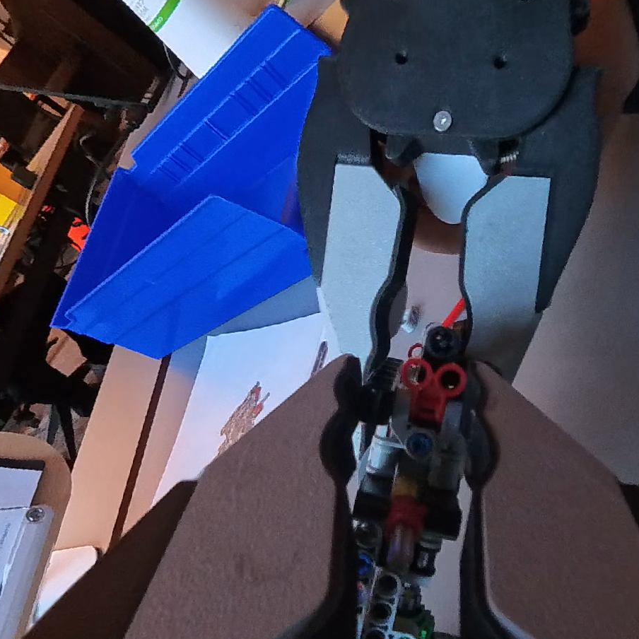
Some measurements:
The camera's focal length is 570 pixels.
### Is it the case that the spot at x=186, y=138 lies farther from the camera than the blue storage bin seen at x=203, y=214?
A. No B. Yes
B

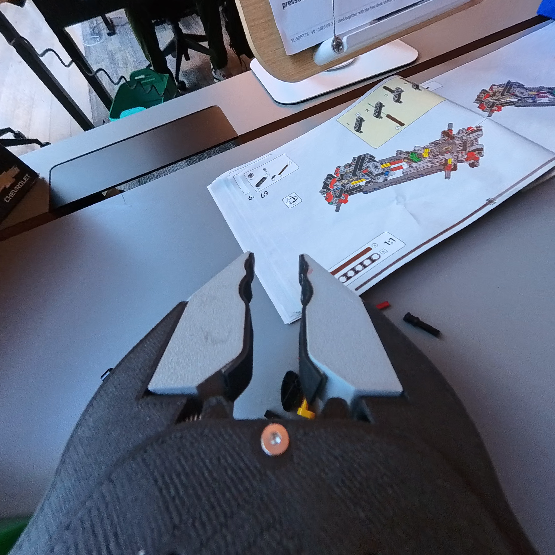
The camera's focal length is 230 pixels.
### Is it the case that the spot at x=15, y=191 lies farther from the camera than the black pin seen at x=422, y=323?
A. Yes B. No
A

